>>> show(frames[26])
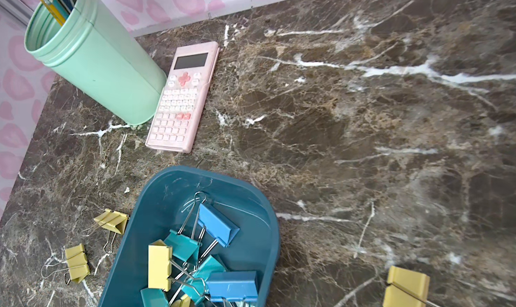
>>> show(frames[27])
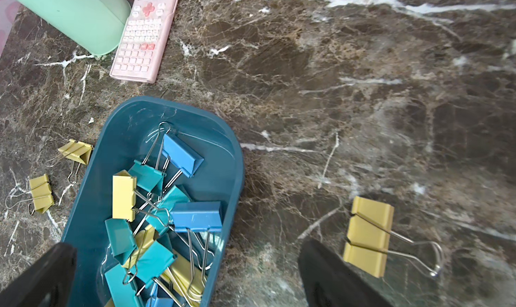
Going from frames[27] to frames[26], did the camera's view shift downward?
no
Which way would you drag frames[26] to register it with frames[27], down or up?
up
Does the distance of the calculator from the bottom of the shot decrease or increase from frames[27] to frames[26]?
decrease
